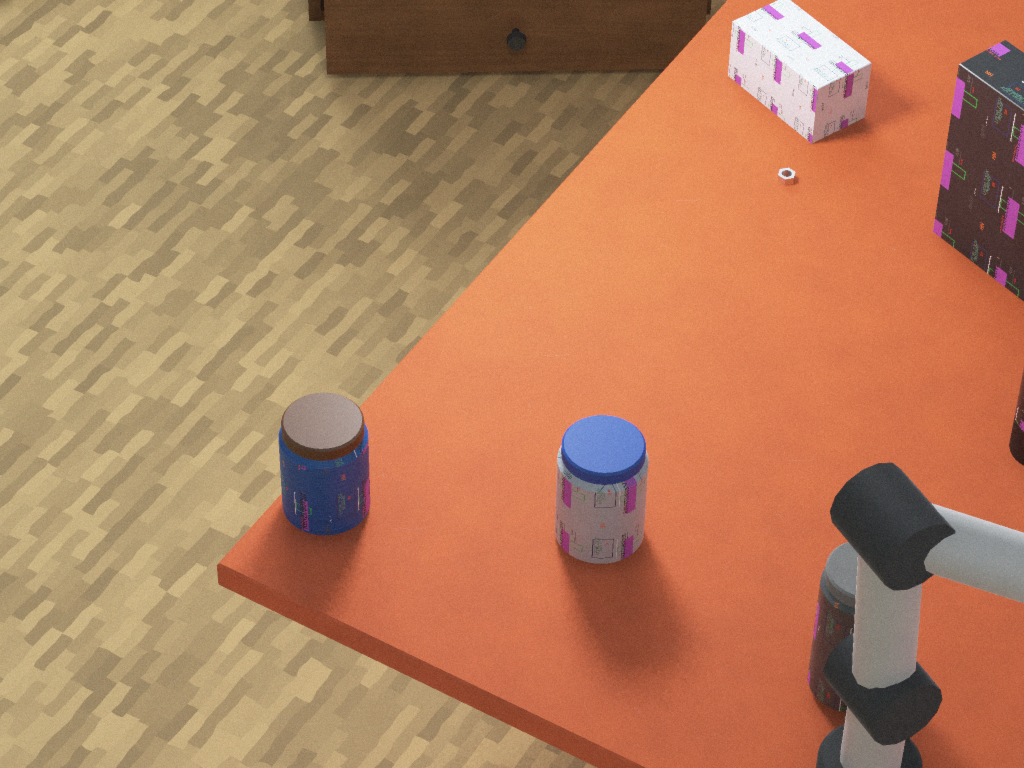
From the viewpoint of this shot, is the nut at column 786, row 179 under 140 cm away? no
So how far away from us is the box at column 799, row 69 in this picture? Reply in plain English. The box at column 799, row 69 has a depth from the camera of 298 cm.
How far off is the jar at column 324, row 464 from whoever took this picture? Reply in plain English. The image puts the jar at column 324, row 464 at a depth of 255 cm.
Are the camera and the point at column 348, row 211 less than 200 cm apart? no
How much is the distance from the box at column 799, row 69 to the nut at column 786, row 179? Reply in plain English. A straight line from the box at column 799, row 69 to the nut at column 786, row 179 would be 12 cm long.
